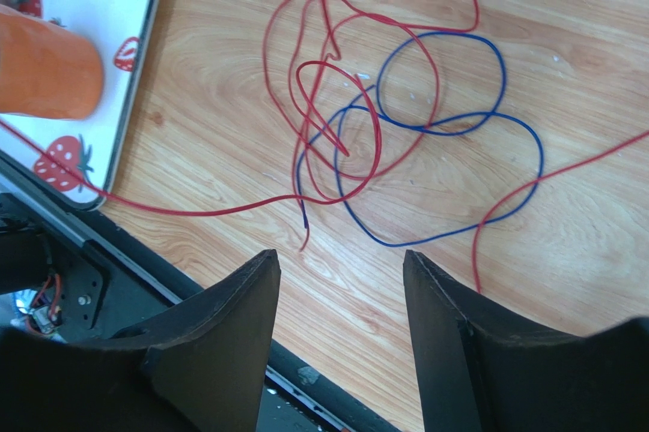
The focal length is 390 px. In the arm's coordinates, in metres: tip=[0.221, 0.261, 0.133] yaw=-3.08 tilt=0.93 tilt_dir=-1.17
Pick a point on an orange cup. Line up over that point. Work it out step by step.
Orange cup: pixel (32, 66)
Spot straight below the gripper: (415, 235)
Error right in the image: about -0.292 m
Error up in the image: about 0.133 m
Image right, in the arm's axes = (cos(yaw), sin(yaw)) = (cos(-3.08), sin(-3.08)) = (-0.998, -0.062)
Image up, in the arm's axes = (-sin(yaw), cos(yaw)) = (0.062, -0.998)
Move = error right * image right + error up * image up = -0.292 * (-0.998, -0.062) + 0.133 * (0.062, -0.998) = (0.300, -0.115) m
Goal = tip + move = (0.221, 0.261) + (0.300, -0.115) = (0.521, 0.146) m
Length of the move = sqrt(0.300^2 + (-0.115)^2) = 0.321 m
Lined up to begin with (within 0.02 m)? 0.321 >= 0.02, so no
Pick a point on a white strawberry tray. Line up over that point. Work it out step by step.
White strawberry tray: pixel (83, 141)
Spot straight below the gripper: (415, 235)
Error right in the image: about -0.332 m
Error up in the image: about 0.086 m
Image right, in the arm's axes = (cos(yaw), sin(yaw)) = (cos(-3.08), sin(-3.08)) = (-0.998, -0.062)
Image up, in the arm's axes = (-sin(yaw), cos(yaw)) = (0.062, -0.998)
Move = error right * image right + error up * image up = -0.332 * (-0.998, -0.062) + 0.086 * (0.062, -0.998) = (0.337, -0.065) m
Goal = tip + move = (0.221, 0.261) + (0.337, -0.065) = (0.558, 0.196) m
Length of the move = sqrt(0.337^2 + (-0.065)^2) = 0.343 m
Lined up to begin with (within 0.02 m)? 0.343 >= 0.02, so no
